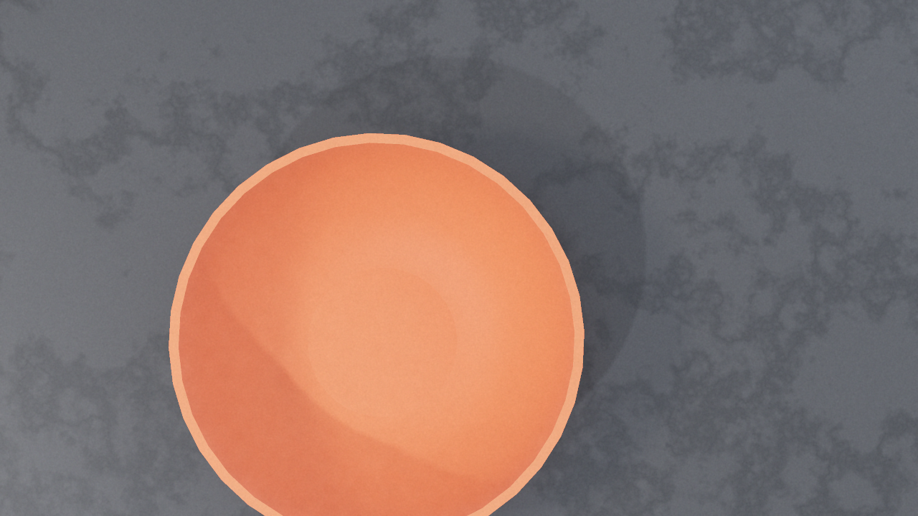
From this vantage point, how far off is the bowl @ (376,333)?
Roughly 60.8 centimetres.
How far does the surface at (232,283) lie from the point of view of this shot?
Roughly 59.1 centimetres.
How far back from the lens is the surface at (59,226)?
Roughly 61.4 centimetres.
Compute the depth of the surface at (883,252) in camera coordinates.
Roughly 61.4 centimetres.
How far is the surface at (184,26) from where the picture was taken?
Roughly 61.8 centimetres.
